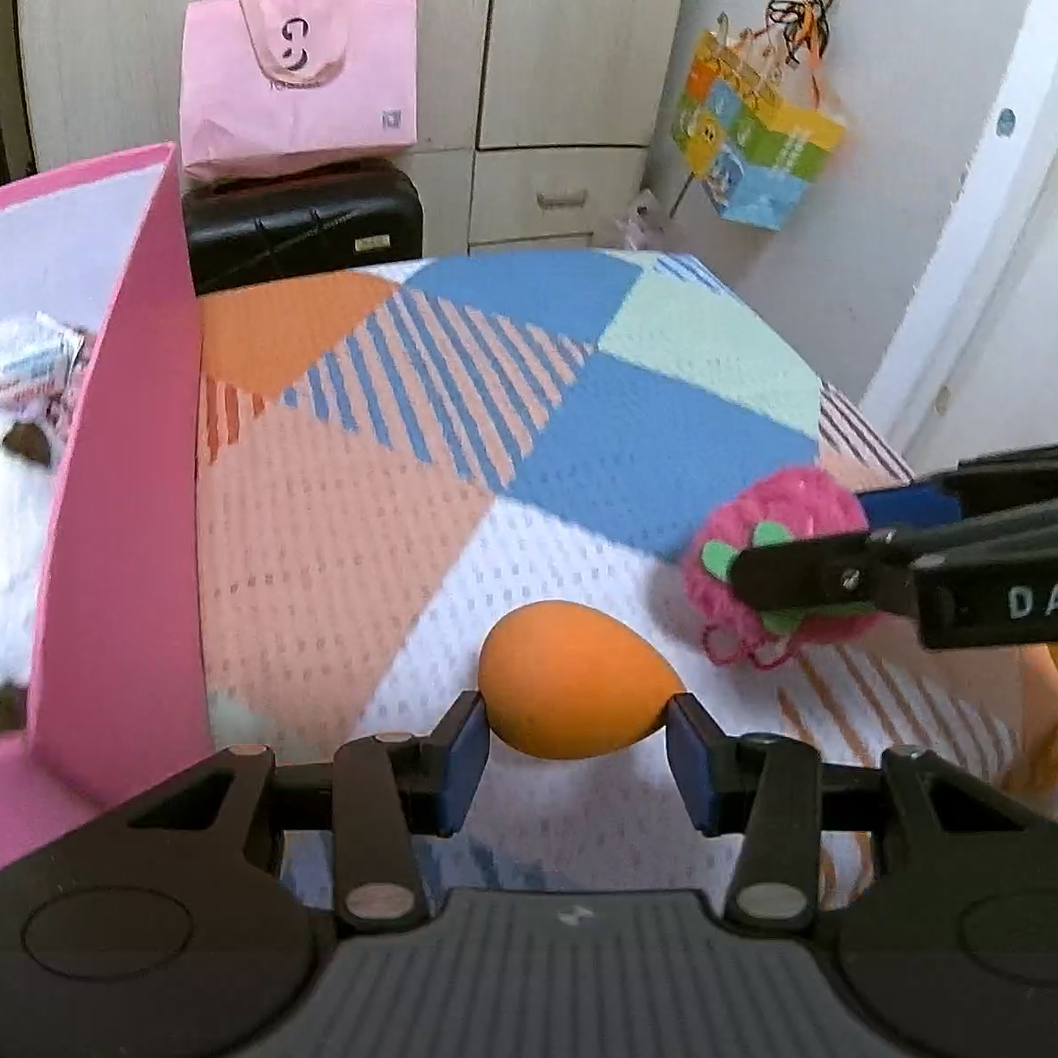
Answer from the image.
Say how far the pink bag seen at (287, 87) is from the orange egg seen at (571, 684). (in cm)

About 86.9cm

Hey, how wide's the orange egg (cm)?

About 4.6cm

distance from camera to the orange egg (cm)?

About 15.0cm

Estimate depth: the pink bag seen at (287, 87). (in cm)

About 64.0cm

